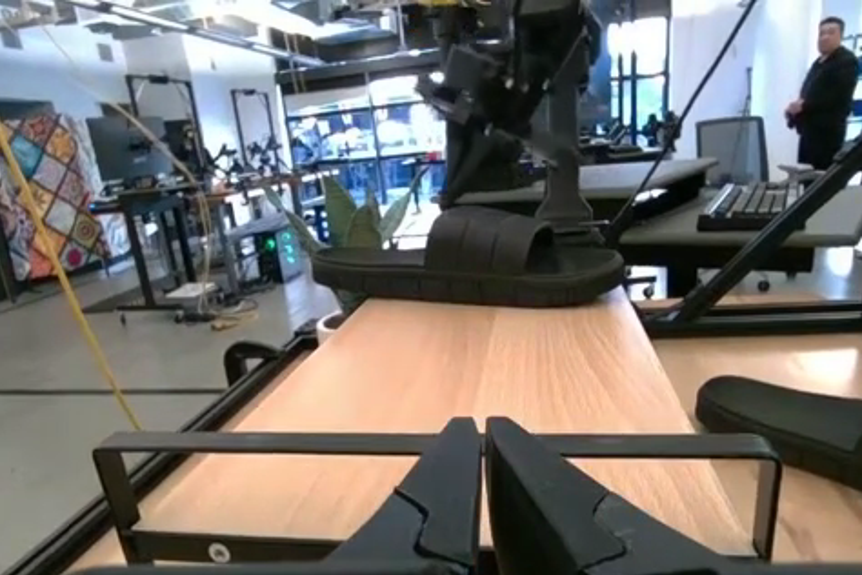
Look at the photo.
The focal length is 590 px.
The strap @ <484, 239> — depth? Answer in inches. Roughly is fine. 17 in
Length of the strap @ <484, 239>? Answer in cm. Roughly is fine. 9 cm
